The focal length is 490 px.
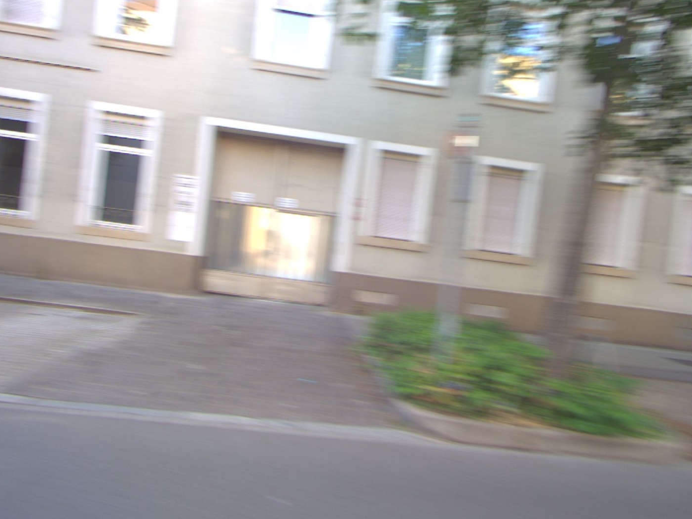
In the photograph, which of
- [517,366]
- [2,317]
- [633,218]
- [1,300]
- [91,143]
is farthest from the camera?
[633,218]

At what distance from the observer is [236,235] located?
11356 mm

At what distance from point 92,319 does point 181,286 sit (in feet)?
9.69

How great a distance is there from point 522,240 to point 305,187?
523 cm

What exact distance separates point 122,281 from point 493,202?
8.58 metres

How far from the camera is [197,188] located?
35.2 feet

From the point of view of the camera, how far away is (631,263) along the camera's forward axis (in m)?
11.6

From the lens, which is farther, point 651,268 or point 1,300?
point 651,268

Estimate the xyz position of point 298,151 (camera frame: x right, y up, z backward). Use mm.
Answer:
(-1136, 2450, -11509)

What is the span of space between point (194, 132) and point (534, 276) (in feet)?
27.4

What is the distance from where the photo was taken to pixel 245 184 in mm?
11419

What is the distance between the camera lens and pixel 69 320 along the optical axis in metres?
7.44

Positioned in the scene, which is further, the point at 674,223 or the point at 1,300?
the point at 674,223

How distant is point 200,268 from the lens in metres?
11.1

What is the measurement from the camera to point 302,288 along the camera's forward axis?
37.9ft

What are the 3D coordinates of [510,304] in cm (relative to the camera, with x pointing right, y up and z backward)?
(380, -100, -1133)

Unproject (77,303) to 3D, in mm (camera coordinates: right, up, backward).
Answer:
(-4744, -739, -8500)

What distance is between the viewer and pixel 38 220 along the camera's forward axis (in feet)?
34.3

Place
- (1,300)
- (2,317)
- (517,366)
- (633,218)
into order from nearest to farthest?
(517,366) → (2,317) → (1,300) → (633,218)

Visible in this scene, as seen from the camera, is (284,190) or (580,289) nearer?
(580,289)

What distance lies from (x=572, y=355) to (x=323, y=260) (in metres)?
6.96

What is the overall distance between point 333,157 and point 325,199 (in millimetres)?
993

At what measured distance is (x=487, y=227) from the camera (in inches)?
451
